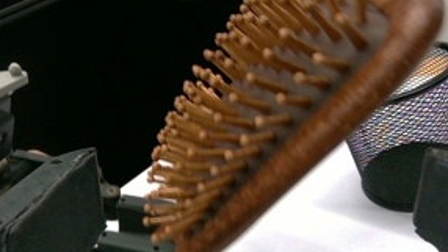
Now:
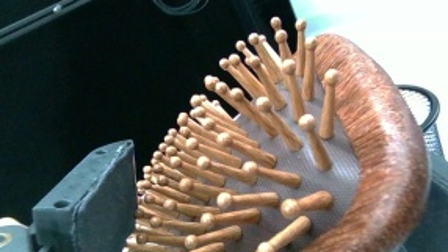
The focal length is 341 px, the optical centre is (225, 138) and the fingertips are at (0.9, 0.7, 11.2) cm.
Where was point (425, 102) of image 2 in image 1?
[445, 56]
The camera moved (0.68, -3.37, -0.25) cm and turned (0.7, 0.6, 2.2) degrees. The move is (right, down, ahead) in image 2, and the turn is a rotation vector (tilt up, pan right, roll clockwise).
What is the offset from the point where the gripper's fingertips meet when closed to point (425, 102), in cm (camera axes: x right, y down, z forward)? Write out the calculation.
Match in image 1: (445, 56)
Lens distortion: small
Corrected for the turn = (445, 56) rotated by (-0.7, -0.6, -2.2) degrees = (436, 53)
Parallax in y = 53 − 102 = -49 px
Pixels from centre = 53 − 138 = -85 px
Depth = (focal length × move down − pixels from centre × move ahead) / parallax = (341 × (-3.37) − (-85) × (-0.25)) / (-49) = (-1149.17 − 21.25) / (-49) = -1170.42 / (-49) = 23.9 cm
Right of the camera = (x − centre x) × depth / focal length = (425 − 225) × 23.9 / 341 = 14.0 cm
Down from the camera = (y − centre y) × depth / focal length = (102 − 138) × 23.9 / 341 = -2.5 cm
Offset = (right, down, depth) − fingertips = (14.0, -2.5, 23.9) − (0.9, 0.7, 11.2) = (13.1, -3.2, 12.7) cm
If I closed now, would that point be between the fingertips? no
